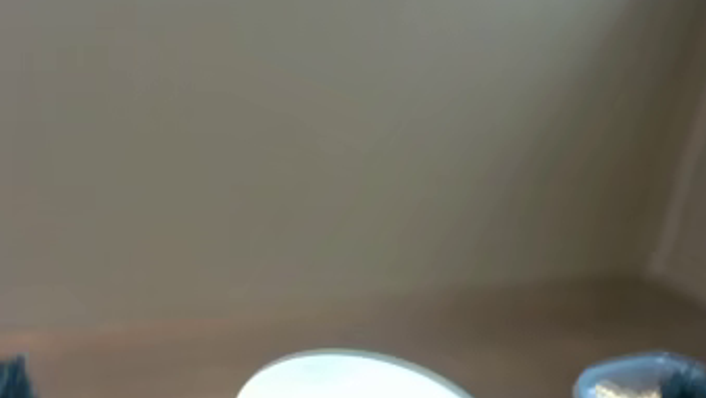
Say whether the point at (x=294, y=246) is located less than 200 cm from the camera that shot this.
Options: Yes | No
Yes
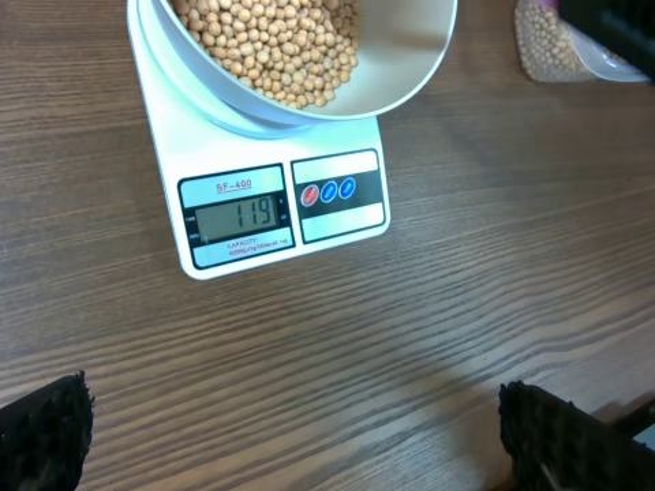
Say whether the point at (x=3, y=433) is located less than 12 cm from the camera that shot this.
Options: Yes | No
Yes
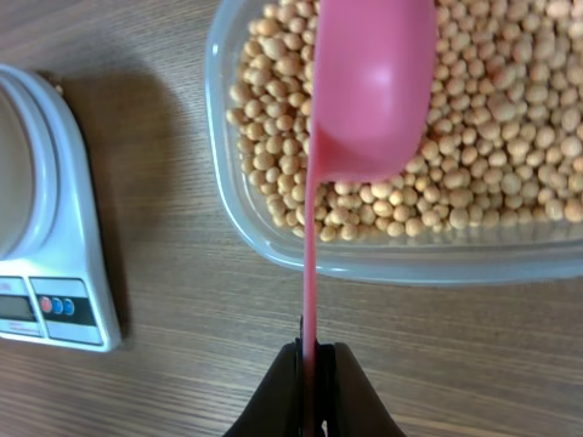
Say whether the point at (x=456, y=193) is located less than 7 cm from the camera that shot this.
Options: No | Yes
No
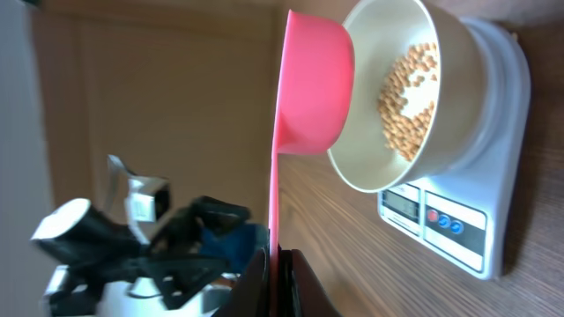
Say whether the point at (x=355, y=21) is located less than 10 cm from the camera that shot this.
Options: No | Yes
No
